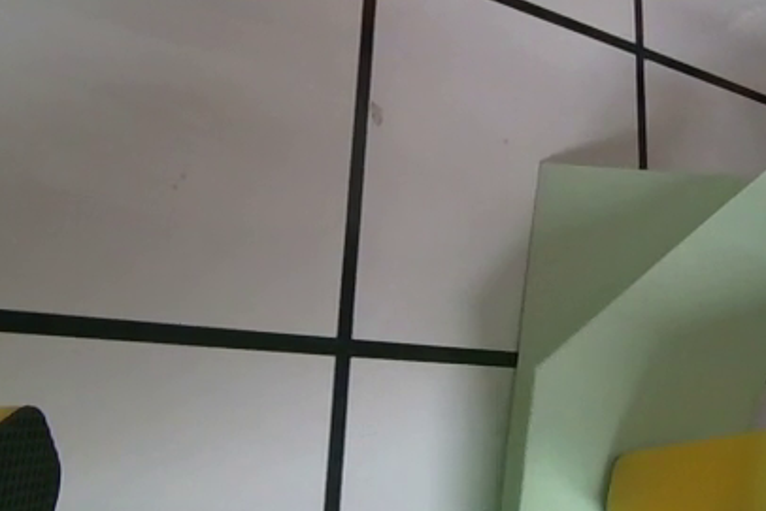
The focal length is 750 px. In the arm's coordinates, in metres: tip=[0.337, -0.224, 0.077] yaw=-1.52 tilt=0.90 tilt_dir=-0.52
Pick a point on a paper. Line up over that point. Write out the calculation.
Paper: pixel (668, 281)
Spot straight below the gripper: (221, 415)
Error right in the image ~ 0.103 m
Error up in the image ~ 0.030 m
Image right, in the arm's axes = (cos(yaw), sin(yaw)) = (cos(-1.52), sin(-1.52)) = (0.051, -0.999)
Image up, in the arm's axes = (-sin(yaw), cos(yaw)) = (0.999, 0.051)
Move = error right * image right + error up * image up = 0.103 * (0.051, -0.999) + 0.030 * (0.999, 0.051) = (0.035, -0.101) m
New position = tip + move = (0.337, -0.224) + (0.035, -0.101) = (0.372, -0.325) m
Distance to move = sqrt(0.035**2 + (-0.101)**2) = 0.107 m
Lined up to begin with (within 0.02 m)? 0.107 >= 0.02, so no
